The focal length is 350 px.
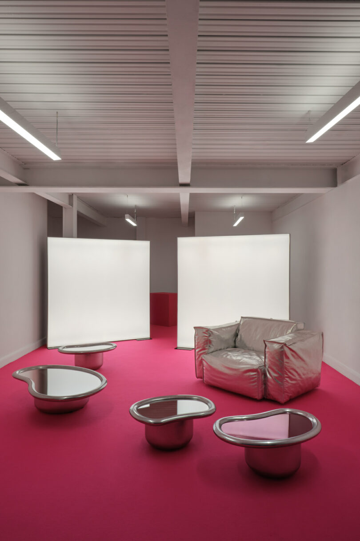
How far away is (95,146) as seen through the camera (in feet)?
15.6

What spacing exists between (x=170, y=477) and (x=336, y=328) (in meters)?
4.03

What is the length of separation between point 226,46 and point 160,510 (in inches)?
131

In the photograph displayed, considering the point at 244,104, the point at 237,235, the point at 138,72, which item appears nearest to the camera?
the point at 138,72

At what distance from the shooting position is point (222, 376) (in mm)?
4414

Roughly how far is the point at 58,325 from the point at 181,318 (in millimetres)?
2520

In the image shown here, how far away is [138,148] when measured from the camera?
15.9 feet

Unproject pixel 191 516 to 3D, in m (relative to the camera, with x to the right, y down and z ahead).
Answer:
(0.07, 1.55, 2.18)

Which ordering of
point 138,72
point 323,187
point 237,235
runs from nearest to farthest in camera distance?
point 138,72 → point 323,187 → point 237,235

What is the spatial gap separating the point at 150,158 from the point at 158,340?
414 cm

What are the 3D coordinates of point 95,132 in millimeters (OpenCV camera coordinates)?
(-1040, -1696, 4266)

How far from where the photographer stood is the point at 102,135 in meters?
4.34

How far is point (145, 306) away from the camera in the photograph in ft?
26.1

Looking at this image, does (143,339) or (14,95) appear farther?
(143,339)

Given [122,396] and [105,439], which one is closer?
[105,439]

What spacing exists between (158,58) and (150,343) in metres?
5.77

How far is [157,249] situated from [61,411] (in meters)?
7.93

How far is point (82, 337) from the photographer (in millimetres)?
7250

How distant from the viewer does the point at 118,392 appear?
441 centimetres

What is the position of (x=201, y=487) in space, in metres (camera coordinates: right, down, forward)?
(0.15, 1.56, 2.48)

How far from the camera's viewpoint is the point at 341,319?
17.8 feet

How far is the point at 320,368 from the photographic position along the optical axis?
4520 mm

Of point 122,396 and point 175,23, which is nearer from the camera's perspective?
point 175,23
